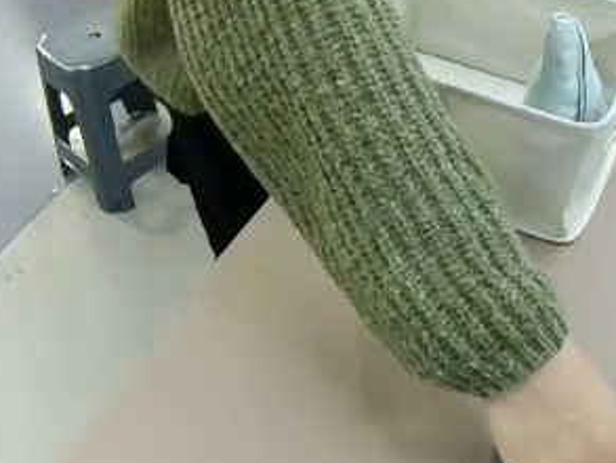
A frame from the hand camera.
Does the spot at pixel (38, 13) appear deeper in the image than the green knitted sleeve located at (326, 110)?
yes
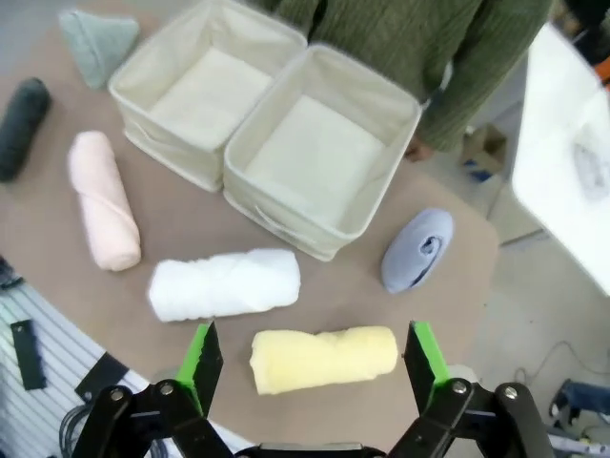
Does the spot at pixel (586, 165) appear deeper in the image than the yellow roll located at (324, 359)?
yes
